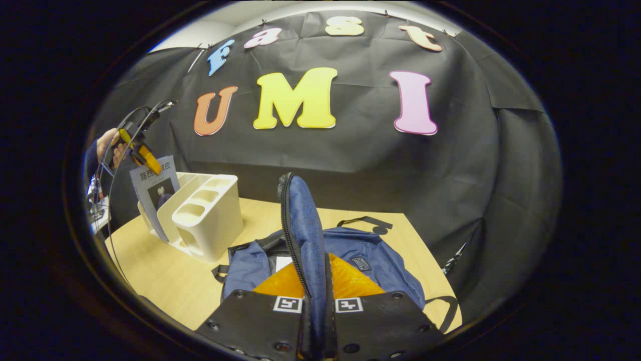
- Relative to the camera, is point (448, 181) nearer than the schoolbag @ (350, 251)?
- no
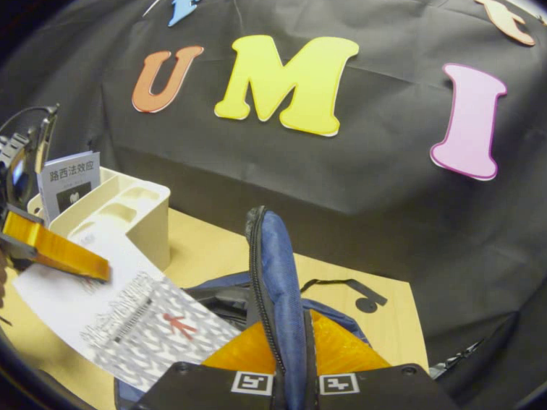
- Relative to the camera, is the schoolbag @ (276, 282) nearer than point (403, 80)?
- yes
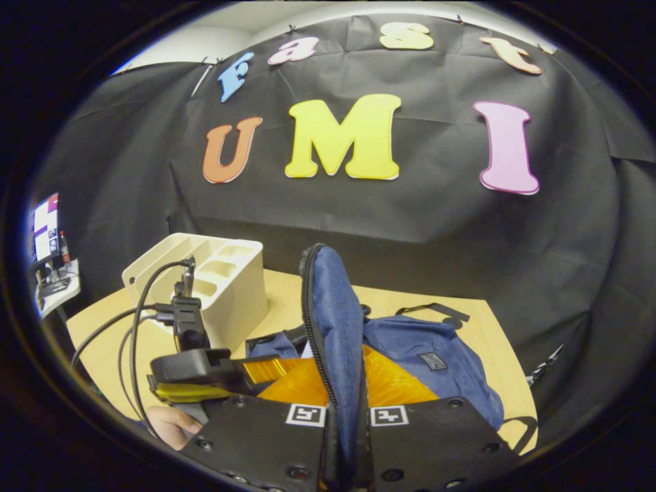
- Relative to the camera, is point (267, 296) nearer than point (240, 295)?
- no
